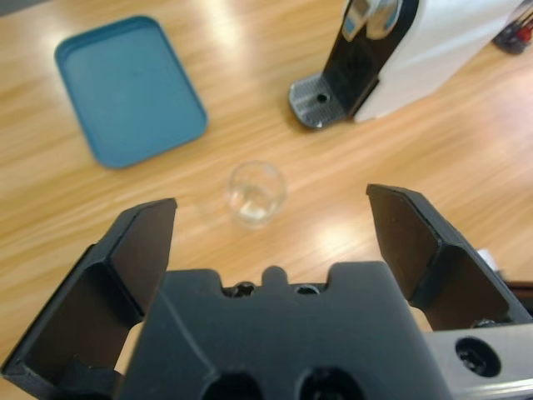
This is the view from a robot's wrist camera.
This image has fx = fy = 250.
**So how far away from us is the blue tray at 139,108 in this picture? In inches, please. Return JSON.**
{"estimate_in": 14.6}

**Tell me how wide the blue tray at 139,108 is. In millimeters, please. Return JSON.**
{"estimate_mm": 168}

